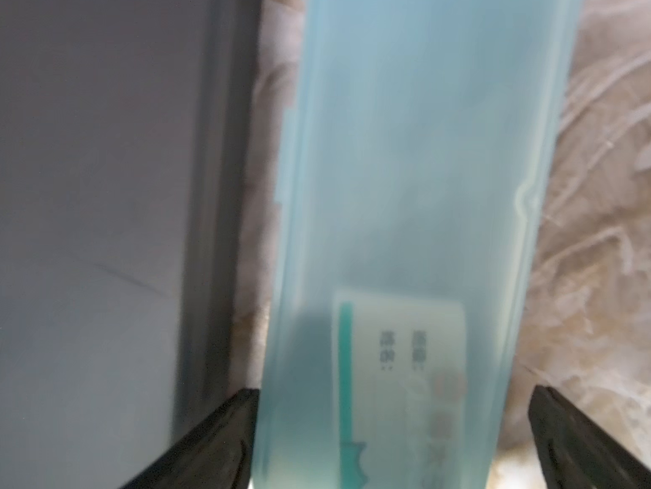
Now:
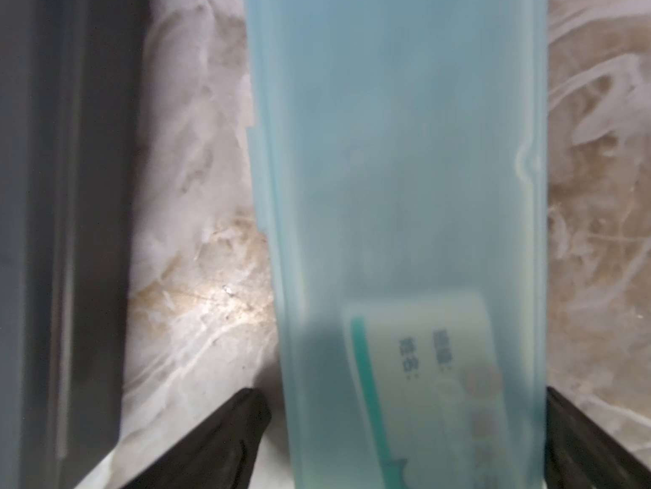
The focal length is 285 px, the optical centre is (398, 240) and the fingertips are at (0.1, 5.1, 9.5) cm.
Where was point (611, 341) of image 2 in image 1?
out of view
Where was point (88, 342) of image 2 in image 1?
[214, 366]
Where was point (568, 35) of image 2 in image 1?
[630, 73]
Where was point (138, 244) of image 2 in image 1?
[242, 273]
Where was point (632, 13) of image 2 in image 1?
out of view
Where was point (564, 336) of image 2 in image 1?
[630, 344]
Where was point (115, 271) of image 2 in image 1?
[228, 300]
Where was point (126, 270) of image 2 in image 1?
[232, 297]
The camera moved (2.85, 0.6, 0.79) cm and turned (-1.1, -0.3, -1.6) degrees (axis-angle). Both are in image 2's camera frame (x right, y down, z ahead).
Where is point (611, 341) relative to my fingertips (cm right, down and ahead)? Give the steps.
Match in image 1: out of view, so can't triangulate
Depth ≈ 9.8 cm
Right of the camera ≈ 7.4 cm
Down from the camera ≈ 3.2 cm
From the fingertips = (right, down, depth) - fingertips = (7.4, 3.2, 9.8) - (0.1, 5.1, 9.5) = (7.3, -1.9, 0.3) cm
Is that point where the fingertips would close? no
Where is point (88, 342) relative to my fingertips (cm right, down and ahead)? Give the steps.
Match in image 1: (214, 366)
Lens distortion: small
Without the rotation = (214, 366) rotated by (1.1, 0.3, 1.6) degrees = (214, 354)
Parallax in x = 214 - 88 = 126 px
Pixels from centre = 214 - 398 = -184 px
Depth = (focal length * move right - pixels from centre * move ahead) / parallax = (285 * 2.85 - (-184) * 0.79) / 126 = (812.25 - (-145.36)) / 126 = 957.61 / 126 = 7.6 cm
Right of the camera = (x - centre x) * depth / focal length = (88 - 398) * 7.6 / 285 = -8.3 cm
Down from the camera = (y - centre y) * depth / focal length = (342 - 240) * 7.6 / 285 = 2.7 cm
From the fingertips = (right, down, depth) - fingertips = (-8.3, 2.7, 7.6) - (0.1, 5.1, 9.5) = (-8.4, -2.4, -1.9) cm
Is that point where the fingertips would close? no
